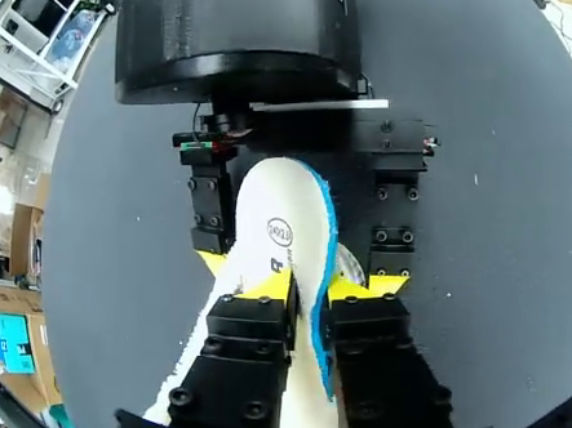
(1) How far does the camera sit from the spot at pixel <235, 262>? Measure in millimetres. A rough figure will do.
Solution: 126
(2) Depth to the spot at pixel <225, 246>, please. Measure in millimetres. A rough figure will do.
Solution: 151
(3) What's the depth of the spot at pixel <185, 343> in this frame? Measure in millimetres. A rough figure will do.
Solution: 188
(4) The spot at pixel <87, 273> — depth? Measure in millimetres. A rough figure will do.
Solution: 246
